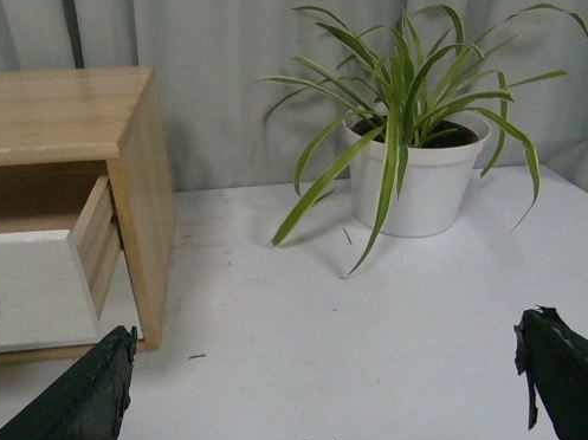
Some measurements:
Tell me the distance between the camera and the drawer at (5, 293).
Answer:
around 0.275 meters
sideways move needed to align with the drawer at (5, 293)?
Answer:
left 0.162 meters
